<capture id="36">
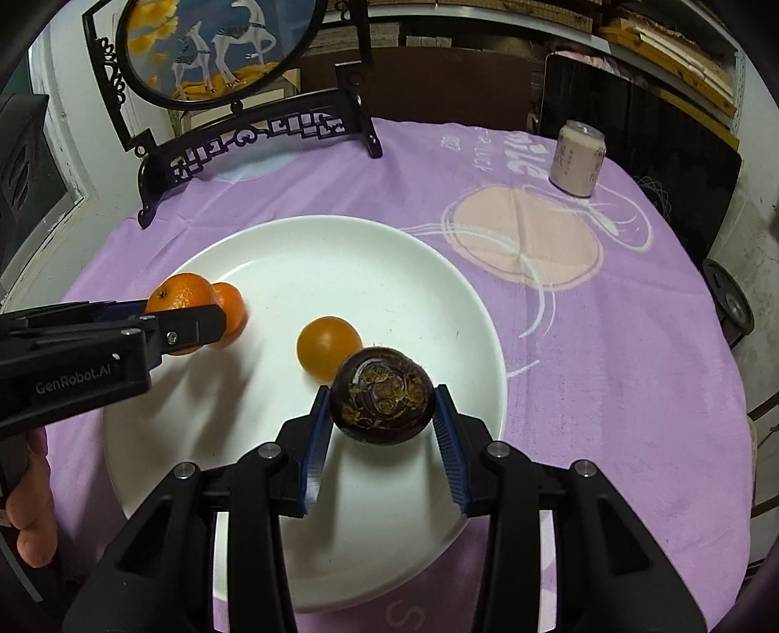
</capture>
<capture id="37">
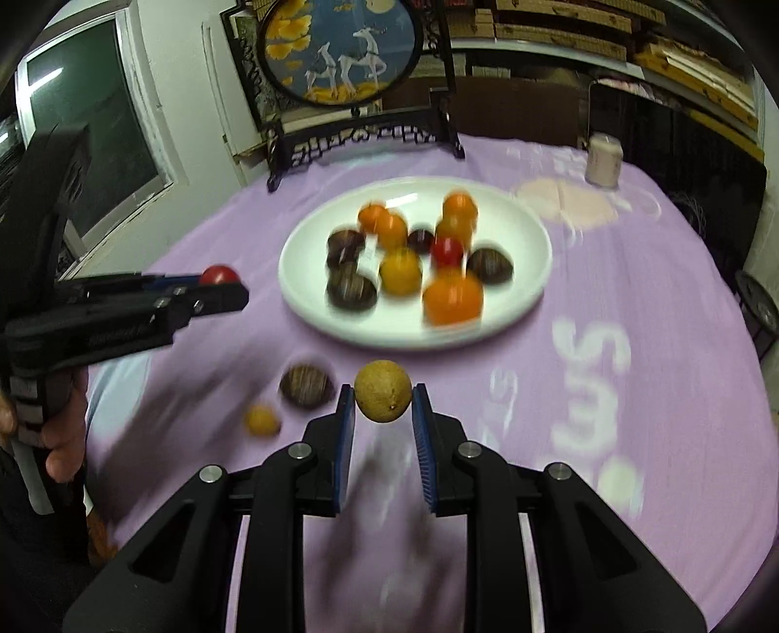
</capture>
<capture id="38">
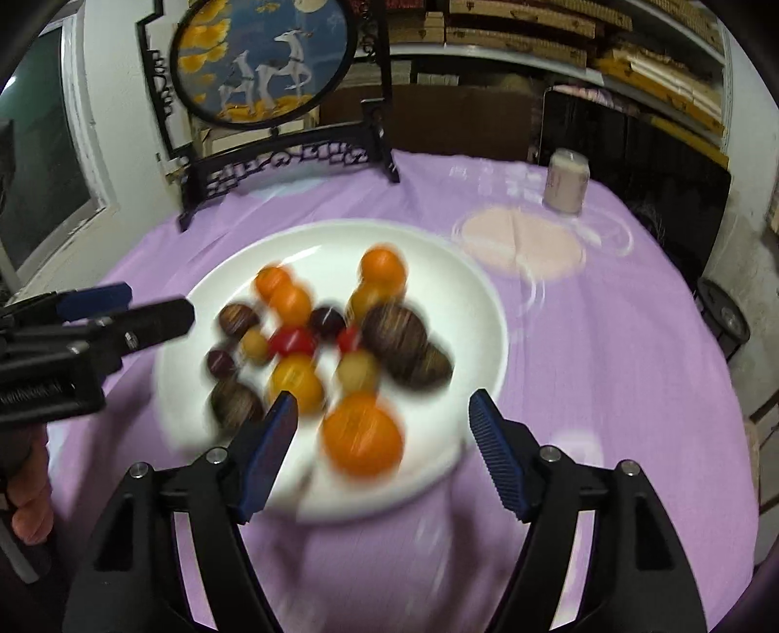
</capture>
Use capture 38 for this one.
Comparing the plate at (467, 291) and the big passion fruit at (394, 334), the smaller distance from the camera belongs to the big passion fruit.
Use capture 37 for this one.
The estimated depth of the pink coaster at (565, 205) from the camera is 33.4 cm.
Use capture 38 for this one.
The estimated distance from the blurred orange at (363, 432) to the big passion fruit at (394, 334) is 5.6 cm.
